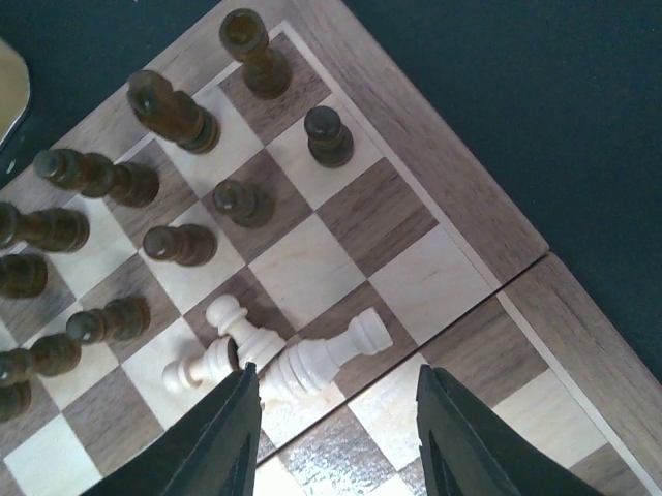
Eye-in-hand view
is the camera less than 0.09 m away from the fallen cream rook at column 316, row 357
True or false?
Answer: False
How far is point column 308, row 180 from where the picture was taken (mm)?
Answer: ~142 mm
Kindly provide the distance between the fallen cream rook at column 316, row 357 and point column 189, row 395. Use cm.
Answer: ~5.3 cm
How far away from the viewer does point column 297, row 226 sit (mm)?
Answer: ~142 mm
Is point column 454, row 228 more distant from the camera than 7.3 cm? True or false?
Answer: True
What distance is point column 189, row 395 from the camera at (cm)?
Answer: ~14.4 cm
